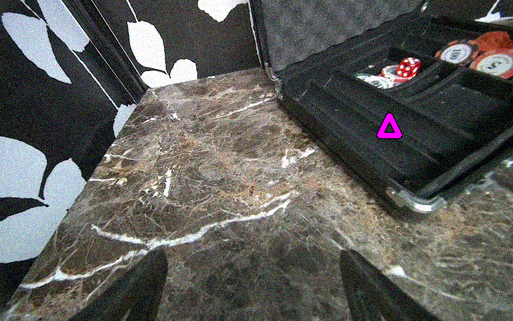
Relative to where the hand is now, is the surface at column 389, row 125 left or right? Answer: right
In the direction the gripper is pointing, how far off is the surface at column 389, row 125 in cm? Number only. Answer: 12.8
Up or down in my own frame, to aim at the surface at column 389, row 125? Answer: up
